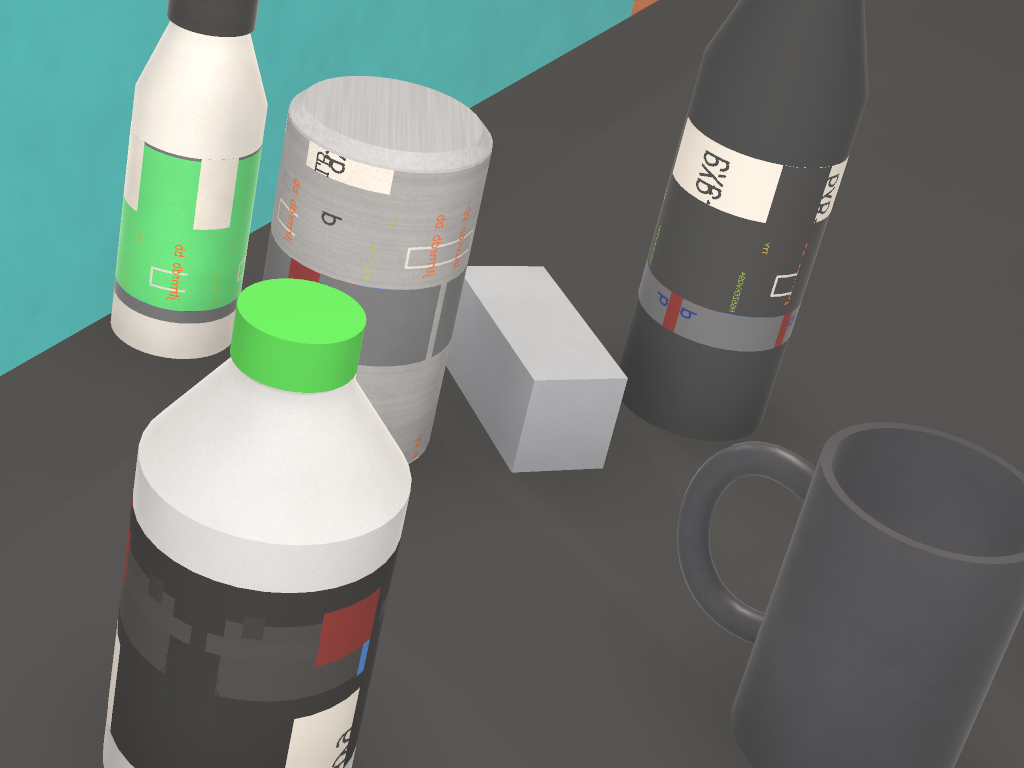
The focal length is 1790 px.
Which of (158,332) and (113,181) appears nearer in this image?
(158,332)

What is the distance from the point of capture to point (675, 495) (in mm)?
639

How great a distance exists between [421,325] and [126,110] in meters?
0.55

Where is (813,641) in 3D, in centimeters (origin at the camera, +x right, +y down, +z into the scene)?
(8.3, 7.1, 49.4)

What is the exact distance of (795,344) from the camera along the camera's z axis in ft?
2.49

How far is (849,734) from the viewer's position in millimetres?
497

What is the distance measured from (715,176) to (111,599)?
0.836 feet

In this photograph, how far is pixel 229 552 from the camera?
1.336 ft

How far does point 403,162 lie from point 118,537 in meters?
0.15

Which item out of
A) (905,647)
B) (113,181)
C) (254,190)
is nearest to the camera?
(905,647)

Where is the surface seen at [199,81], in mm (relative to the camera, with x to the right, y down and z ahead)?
(-105, -102, 599)

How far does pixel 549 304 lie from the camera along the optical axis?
66.1 centimetres

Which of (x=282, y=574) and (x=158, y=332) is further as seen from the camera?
(x=158, y=332)

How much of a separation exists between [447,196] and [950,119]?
0.57 m

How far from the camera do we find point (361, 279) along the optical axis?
22.16 inches

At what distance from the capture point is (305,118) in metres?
0.56

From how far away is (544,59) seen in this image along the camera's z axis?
1691 mm
